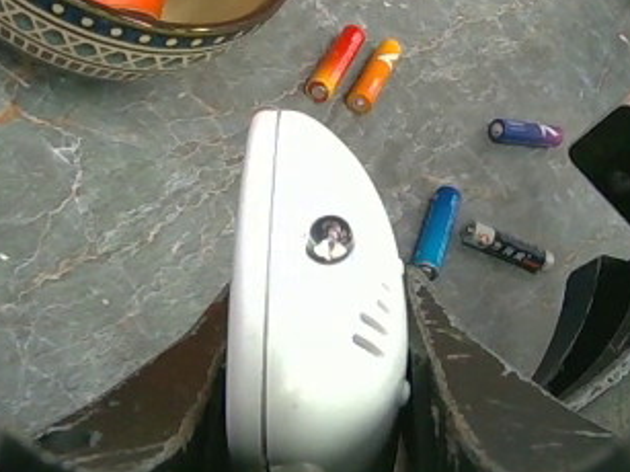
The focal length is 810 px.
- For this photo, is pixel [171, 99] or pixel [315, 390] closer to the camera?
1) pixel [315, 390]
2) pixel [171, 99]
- 1) pixel [315, 390]
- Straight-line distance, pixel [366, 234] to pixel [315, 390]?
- 18 millimetres
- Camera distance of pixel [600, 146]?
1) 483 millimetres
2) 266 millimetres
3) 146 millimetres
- 2) 266 millimetres
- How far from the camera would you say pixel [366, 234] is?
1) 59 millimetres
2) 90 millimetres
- 2) 90 millimetres
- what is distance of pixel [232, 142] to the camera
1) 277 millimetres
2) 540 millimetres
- 1) 277 millimetres
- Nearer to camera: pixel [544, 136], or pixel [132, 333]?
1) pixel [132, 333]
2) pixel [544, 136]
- 1) pixel [132, 333]
